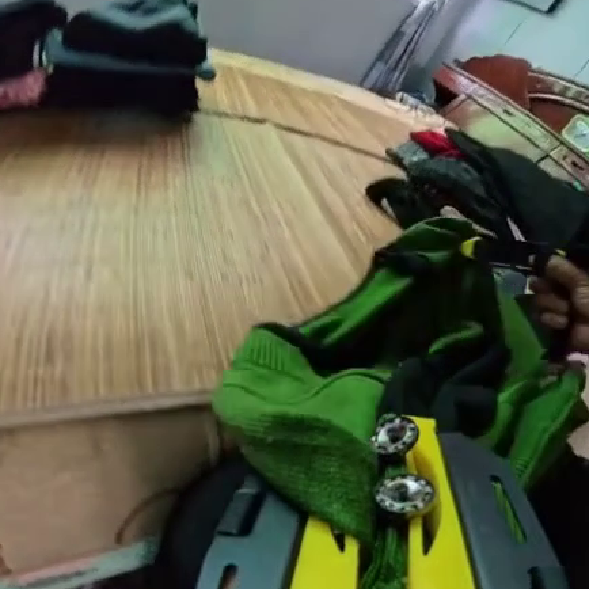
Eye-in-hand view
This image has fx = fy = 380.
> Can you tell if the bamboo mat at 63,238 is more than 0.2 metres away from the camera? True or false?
True.
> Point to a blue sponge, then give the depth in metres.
There isn't a blue sponge in this view.
